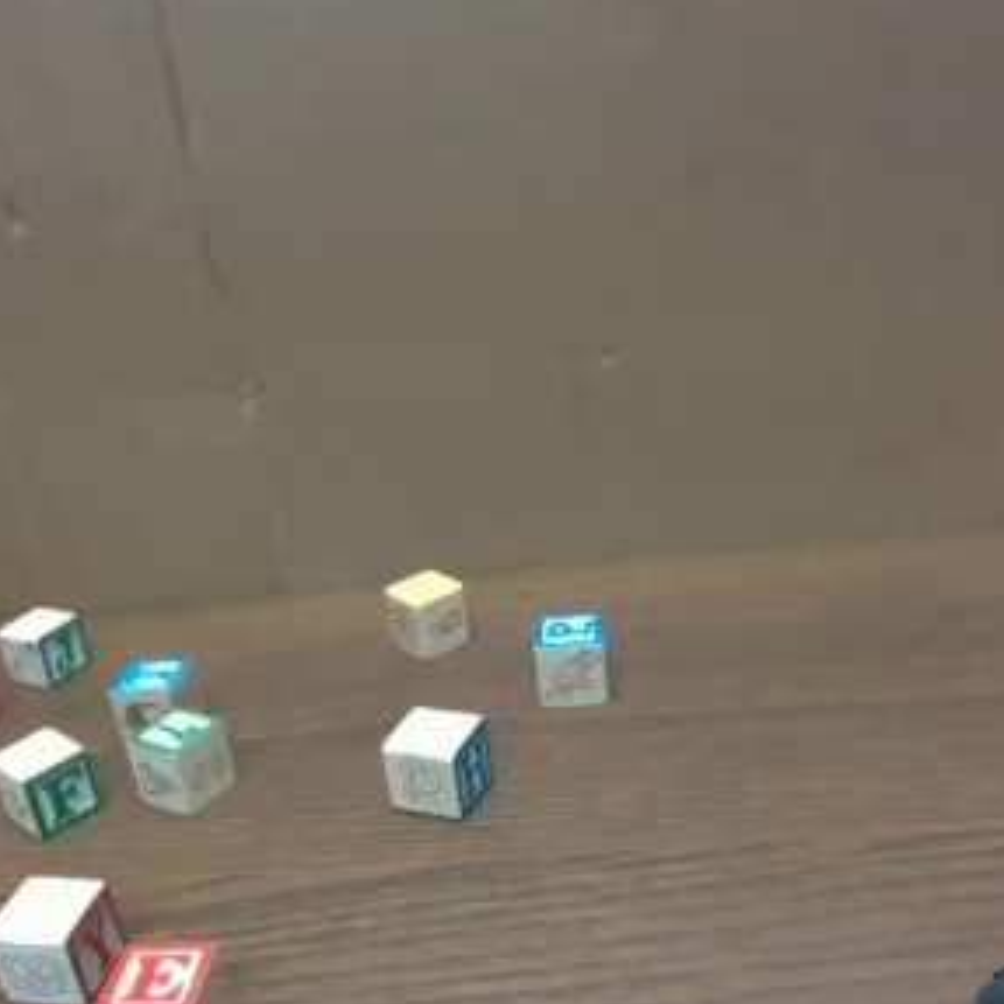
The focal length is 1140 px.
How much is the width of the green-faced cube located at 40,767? Roughly 4 cm.
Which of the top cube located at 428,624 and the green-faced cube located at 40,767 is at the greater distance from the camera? The top cube.
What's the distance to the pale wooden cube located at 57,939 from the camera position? Roughly 36 cm.
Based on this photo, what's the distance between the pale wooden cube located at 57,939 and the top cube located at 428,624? Roughly 24 cm.
